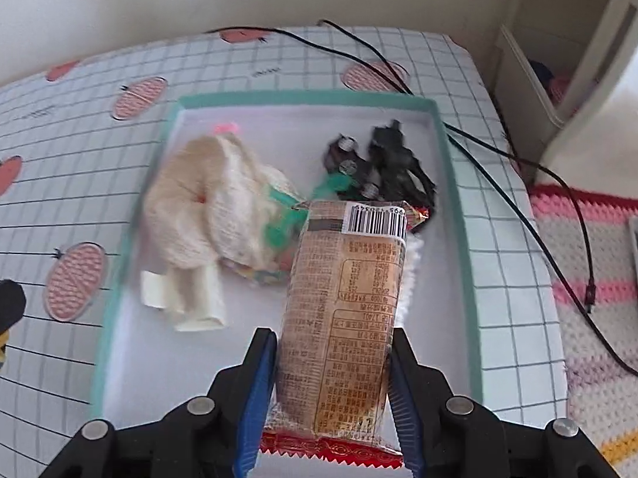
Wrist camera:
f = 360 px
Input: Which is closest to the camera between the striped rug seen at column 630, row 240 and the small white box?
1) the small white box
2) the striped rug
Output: 1
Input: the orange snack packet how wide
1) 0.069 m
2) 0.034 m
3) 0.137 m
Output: 2
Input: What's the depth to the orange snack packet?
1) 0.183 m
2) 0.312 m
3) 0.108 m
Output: 3
